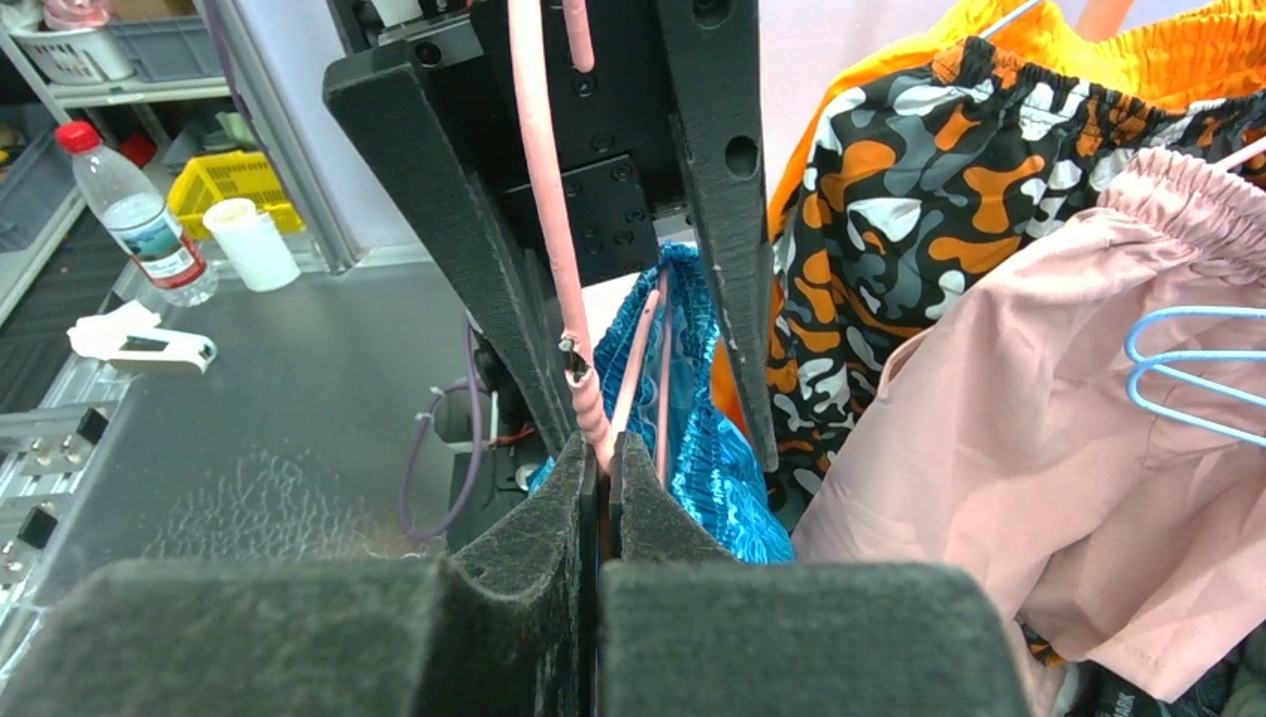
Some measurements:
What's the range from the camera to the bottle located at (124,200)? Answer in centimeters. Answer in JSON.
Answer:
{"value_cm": 69.5}
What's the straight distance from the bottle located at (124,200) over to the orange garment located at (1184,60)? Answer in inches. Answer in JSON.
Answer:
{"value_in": 36.6}
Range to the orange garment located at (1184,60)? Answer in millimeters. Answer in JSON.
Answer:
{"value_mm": 365}
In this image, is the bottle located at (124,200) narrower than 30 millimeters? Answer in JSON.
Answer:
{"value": false}
